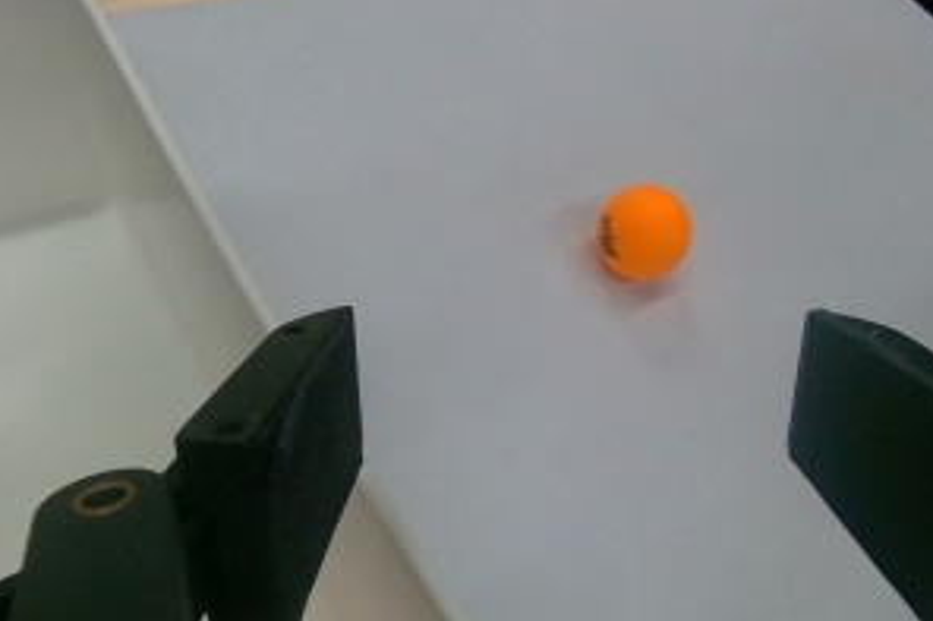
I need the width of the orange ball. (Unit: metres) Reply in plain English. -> The width across the orange ball works out to 0.039 m.
